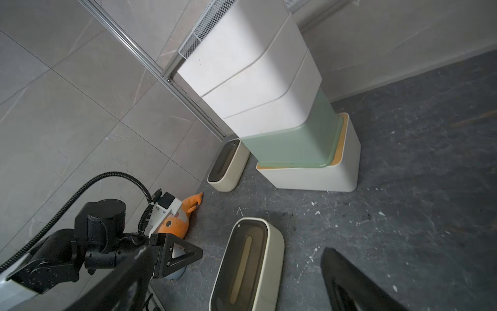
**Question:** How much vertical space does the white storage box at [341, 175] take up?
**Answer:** about 9.8 centimetres

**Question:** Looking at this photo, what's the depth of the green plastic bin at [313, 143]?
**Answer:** about 30.2 centimetres

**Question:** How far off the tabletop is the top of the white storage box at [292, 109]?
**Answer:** about 24.6 centimetres

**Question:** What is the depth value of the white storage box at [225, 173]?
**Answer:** about 60.7 centimetres

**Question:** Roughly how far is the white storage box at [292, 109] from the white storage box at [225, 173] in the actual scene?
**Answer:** about 38.5 centimetres

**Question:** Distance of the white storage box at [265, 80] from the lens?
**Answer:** about 24.1 centimetres

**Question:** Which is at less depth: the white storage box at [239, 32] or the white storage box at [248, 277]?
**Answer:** the white storage box at [239, 32]

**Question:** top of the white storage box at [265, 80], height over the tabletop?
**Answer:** about 30.6 centimetres

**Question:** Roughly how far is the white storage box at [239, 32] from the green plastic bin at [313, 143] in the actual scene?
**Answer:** about 19.8 centimetres

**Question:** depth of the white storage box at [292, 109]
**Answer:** about 26.6 centimetres

